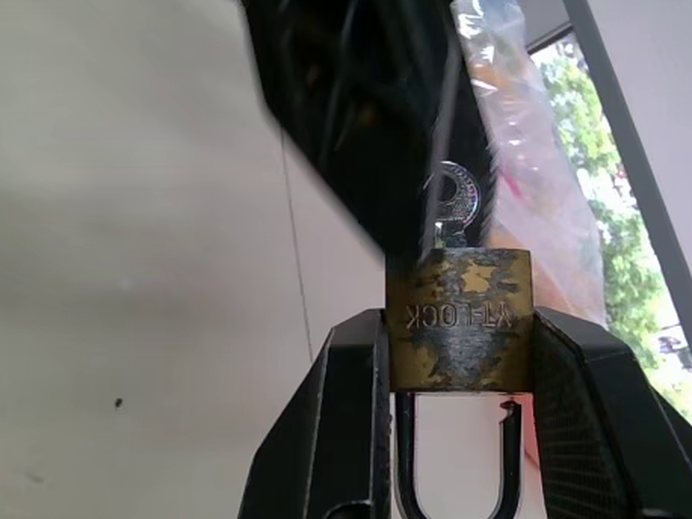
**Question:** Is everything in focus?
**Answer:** No, the dark object at the top is blurred, while the engraved lettering is fairly sharp.

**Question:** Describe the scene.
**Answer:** A worn brass-coloured padlock is held upside down between two black gripper jaws, with a key at its top. Behind it are a pale, plain surface and a clear plastic bag with orange and pink colours. Green foliage shows through an opening on the right.

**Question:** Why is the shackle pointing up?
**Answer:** It isn't; the shackle points down in this view.

**Question:** Give the depth of the padlock at (461, 325) relative to the camera. In m, please. Just the number.
**Answer:** 0.094

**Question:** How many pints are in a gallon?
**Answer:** Eight pints

